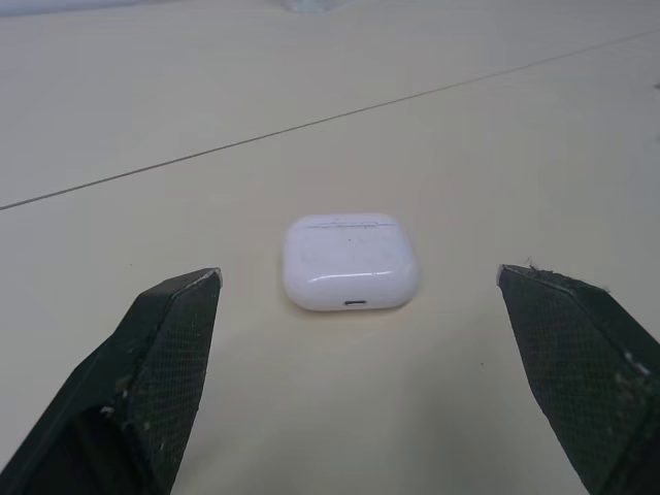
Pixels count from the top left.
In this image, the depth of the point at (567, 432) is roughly 7.2cm.
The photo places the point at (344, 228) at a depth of 16.6cm.
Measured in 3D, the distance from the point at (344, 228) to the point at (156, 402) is 11.2cm.
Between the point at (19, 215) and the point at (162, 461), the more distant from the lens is the point at (19, 215).
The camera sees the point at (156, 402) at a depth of 6.4cm.
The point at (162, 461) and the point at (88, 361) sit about 2.0cm from each other.
